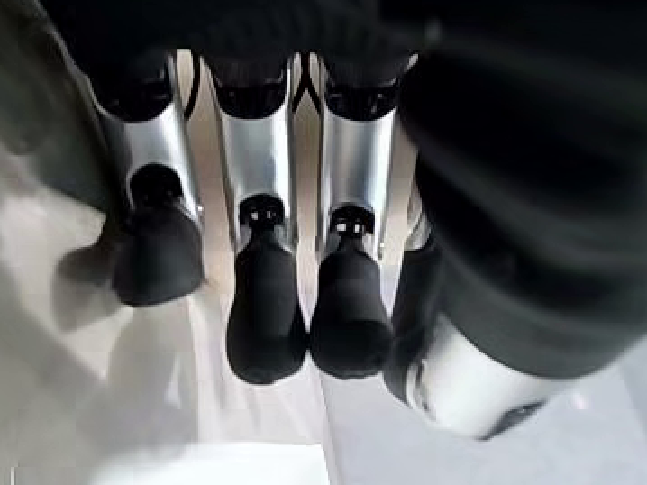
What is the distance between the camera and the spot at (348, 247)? roughly 13.4 centimetres
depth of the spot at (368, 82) roughly 11.4 centimetres
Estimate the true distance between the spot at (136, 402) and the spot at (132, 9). roughly 7.8 centimetres
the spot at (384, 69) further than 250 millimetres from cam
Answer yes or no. no
